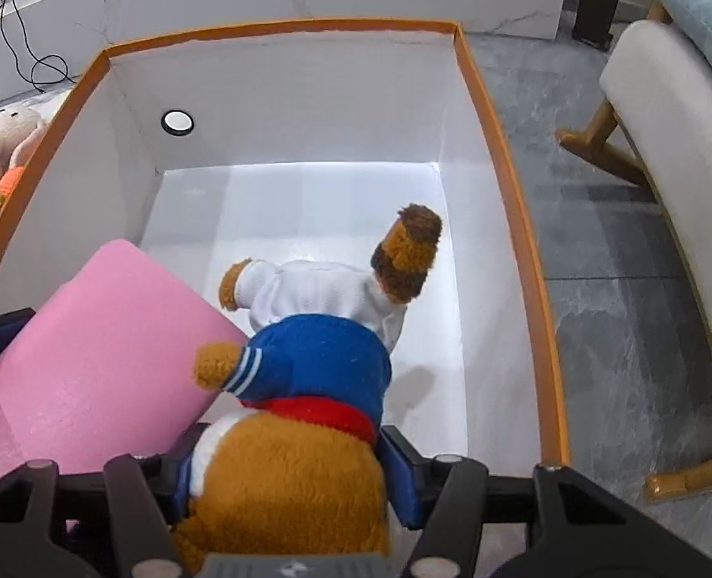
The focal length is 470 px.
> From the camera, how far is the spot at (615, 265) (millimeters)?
Somewhere near 777 millimeters.
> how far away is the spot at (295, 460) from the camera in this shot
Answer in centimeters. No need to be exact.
Maybe 10 centimeters.
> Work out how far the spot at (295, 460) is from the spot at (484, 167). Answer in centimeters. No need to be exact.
approx 16 centimeters
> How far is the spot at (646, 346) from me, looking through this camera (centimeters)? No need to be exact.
Around 69 centimeters.
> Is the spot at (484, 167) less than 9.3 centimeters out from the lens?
no
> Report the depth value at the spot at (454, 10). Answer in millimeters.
The spot at (454, 10) sits about 1140 millimeters away.
